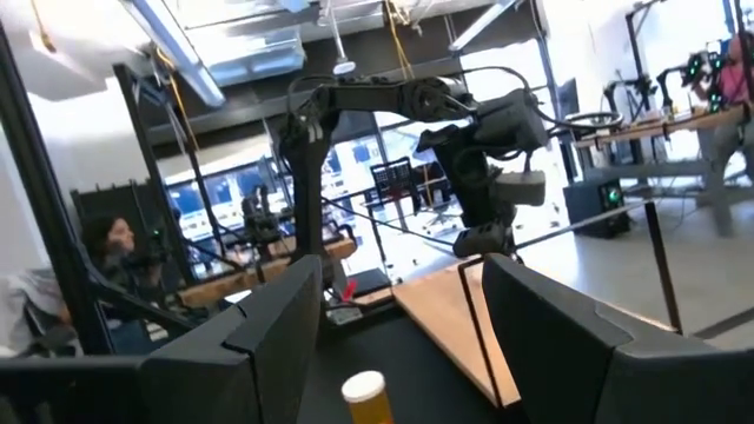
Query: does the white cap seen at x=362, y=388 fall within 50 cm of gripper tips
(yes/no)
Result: yes
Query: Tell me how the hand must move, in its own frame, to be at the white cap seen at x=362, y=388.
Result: left: 2.5 cm / down: 25.8 cm / forward: 20.9 cm
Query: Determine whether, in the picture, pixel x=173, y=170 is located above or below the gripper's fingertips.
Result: above
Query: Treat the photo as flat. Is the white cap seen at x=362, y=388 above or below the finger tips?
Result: below
